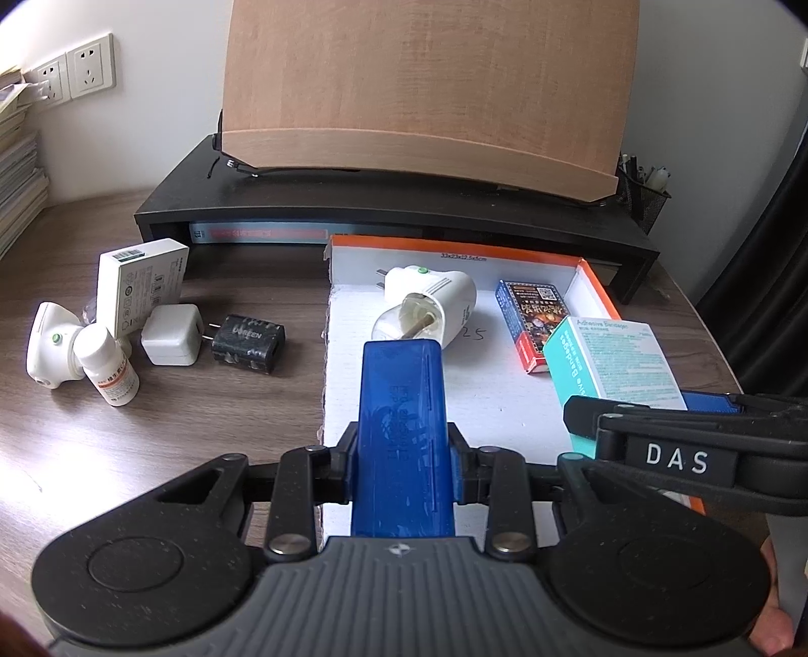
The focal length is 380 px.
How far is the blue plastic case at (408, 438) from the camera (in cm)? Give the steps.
Real size: about 3.0 cm
Edges: (357, 438), (448, 438)
Apparent size = 448 - 357 = 91 px
Depth = focal length * real size / apparent size = 380 * 3.0 / 91 = 12.5 cm
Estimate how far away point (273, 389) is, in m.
0.244
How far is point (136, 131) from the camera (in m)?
0.350
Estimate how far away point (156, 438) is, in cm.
20.5
